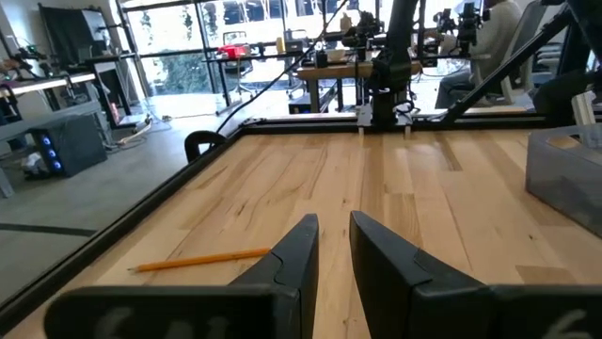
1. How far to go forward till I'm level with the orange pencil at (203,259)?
roughly 20.8 cm
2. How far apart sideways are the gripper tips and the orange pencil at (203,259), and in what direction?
left: 13.1 cm
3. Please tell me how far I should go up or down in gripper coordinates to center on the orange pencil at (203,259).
down: 16.5 cm
